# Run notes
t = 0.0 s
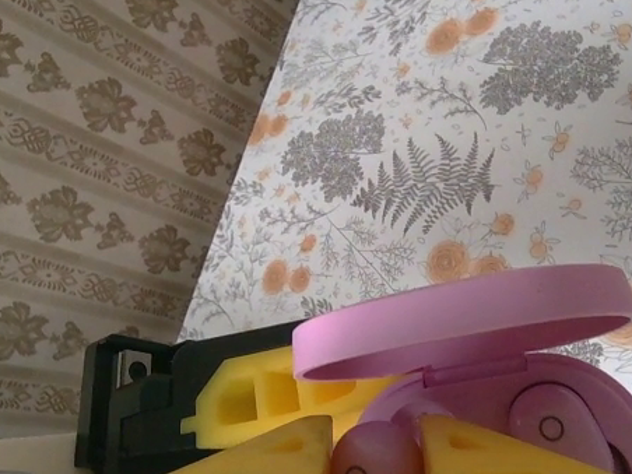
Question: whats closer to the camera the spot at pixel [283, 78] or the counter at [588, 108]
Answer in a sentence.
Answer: For the spot at pixel [283, 78] versus the counter at [588, 108], closer to the camera is the counter at [588, 108].

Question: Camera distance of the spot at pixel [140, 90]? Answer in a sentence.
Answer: Relative to the camera, the spot at pixel [140, 90] sits at a depth of 70.7 cm.

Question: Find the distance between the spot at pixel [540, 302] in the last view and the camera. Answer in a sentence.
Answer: The camera is separated from the spot at pixel [540, 302] in the last view by 7.5 cm.

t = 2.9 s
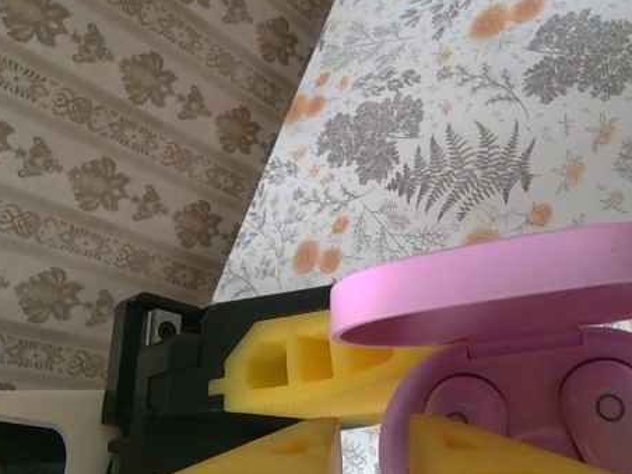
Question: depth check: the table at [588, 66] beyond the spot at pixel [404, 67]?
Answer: No

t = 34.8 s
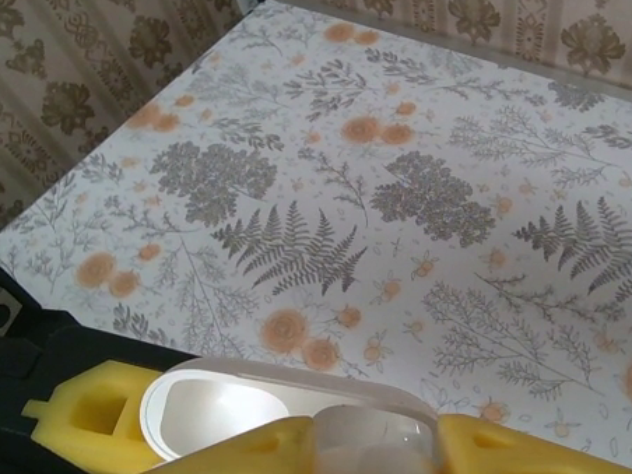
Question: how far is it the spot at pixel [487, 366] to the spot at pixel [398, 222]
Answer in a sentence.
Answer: A straight line from the spot at pixel [487, 366] to the spot at pixel [398, 222] would be 15.8 cm long.

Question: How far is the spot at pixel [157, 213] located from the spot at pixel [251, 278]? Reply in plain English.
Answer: Straight-line distance, the spot at pixel [157, 213] to the spot at pixel [251, 278]: 14.6 cm.

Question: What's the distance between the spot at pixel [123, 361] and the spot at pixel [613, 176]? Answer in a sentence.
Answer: In the real scene, the spot at pixel [123, 361] and the spot at pixel [613, 176] are separated by 48.0 cm, point to point.

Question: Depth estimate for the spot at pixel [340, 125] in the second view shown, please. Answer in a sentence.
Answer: The camera is separated from the spot at pixel [340, 125] in the second view shown by 63.8 cm.

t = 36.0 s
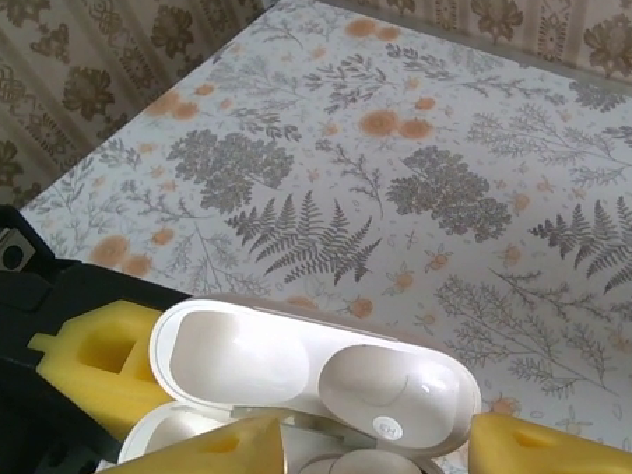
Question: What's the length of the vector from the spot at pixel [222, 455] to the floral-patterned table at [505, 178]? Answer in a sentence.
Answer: As the crow flies, the spot at pixel [222, 455] to the floral-patterned table at [505, 178] is 47.3 cm.

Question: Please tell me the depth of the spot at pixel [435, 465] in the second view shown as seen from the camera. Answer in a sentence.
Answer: The spot at pixel [435, 465] in the second view shown lies at roughly 7.1 cm from the camera.

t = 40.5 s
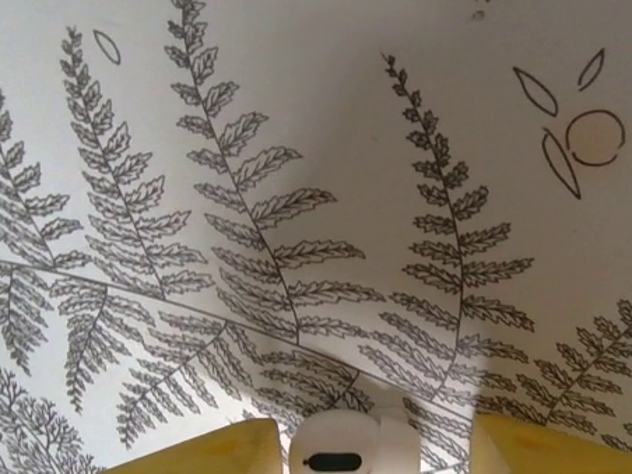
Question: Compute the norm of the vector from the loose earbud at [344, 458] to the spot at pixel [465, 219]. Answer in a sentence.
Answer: The Euclidean distance from the loose earbud at [344, 458] to the spot at pixel [465, 219] measures 4.2 cm.

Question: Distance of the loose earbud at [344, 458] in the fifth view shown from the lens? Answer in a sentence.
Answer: The camera sees the loose earbud at [344, 458] in the fifth view shown at a depth of 8.6 cm.

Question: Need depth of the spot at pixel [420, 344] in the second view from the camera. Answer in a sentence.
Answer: As far as I can tell, the spot at pixel [420, 344] in the second view is 10.8 cm from the camera.

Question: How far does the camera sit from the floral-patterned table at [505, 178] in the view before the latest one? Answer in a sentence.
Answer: The camera's distance to the floral-patterned table at [505, 178] in the view before the latest one comes out to 50.2 cm.

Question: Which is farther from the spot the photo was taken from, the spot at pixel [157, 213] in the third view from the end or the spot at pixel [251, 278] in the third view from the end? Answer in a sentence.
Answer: For the spot at pixel [157, 213] in the third view from the end versus the spot at pixel [251, 278] in the third view from the end, the deeper object is the spot at pixel [157, 213] in the third view from the end.

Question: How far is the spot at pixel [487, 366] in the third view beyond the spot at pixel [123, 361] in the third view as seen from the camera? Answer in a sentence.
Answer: Relative to the spot at pixel [123, 361] in the third view, the spot at pixel [487, 366] in the third view is further back by 28.5 cm.

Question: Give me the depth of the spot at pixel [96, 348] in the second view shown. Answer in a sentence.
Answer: The depth at the spot at pixel [96, 348] in the second view shown is 70.9 cm.

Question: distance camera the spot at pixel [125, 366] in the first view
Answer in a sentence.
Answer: The spot at pixel [125, 366] in the first view lies at roughly 16.3 cm from the camera.

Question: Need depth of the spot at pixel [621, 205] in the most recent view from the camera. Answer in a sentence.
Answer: The picture puts the spot at pixel [621, 205] in the most recent view at a depth of 6.8 cm.

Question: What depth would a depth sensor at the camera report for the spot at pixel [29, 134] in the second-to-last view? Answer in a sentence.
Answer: Looking through the camera, the spot at pixel [29, 134] in the second-to-last view is about 68.3 cm away.

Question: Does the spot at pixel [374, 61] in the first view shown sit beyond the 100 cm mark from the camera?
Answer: No

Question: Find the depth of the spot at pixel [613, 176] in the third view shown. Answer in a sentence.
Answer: In camera coordinates, the spot at pixel [613, 176] in the third view shown has a depth of 47.7 cm.

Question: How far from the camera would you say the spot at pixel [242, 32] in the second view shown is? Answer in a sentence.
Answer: The depth of the spot at pixel [242, 32] in the second view shown is 75.0 cm.

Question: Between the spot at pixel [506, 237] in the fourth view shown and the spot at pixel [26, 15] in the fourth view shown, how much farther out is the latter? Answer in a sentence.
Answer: The spot at pixel [26, 15] in the fourth view shown sits deeper in the scene than the spot at pixel [506, 237] in the fourth view shown, by 15.8 cm.

